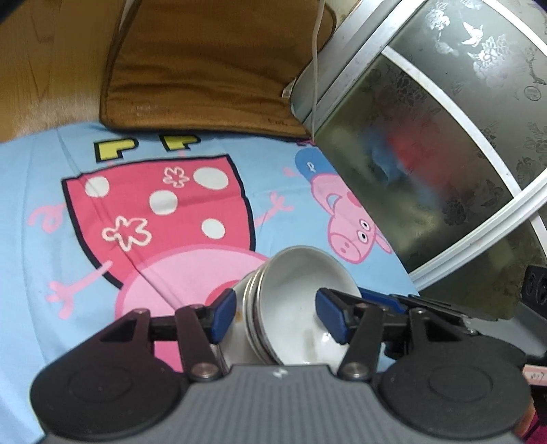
Okay, point (87,197) versus point (480,197): which one's closer to the camera?
Point (87,197).
Let me know the depth of point (107,246). Answer in centimeters.
Approx. 17.9 centimetres.
what depth is point (397,106) at
Answer in centimeters.
Approx. 44.3 centimetres.
i need the depth for point (100,315)
Answer in centimeters.
Approx. 14.7 centimetres.
